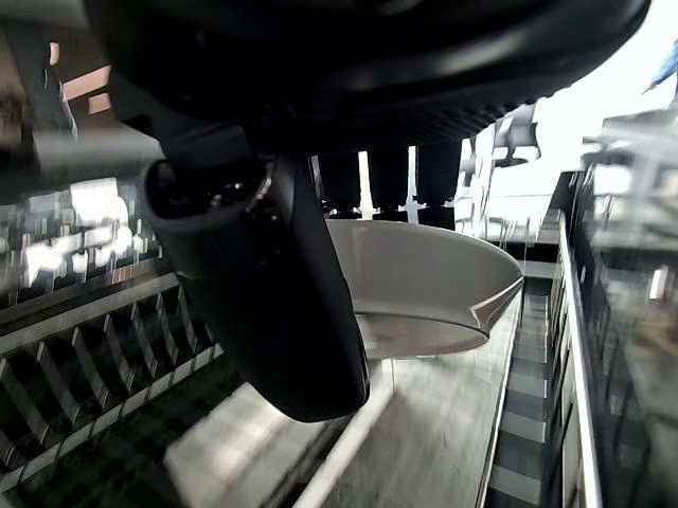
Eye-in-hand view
Q: Quick one: depth of point (376, 80)? A rough figure will do.
A: 0.05 metres.
Q: Does point (382, 248) or point (342, 342) sit farther from the camera?
A: Point (382, 248).
Q: Judge whether point (157, 101) lies more than 0.03 metres away from the camera. (yes/no)
A: Yes.
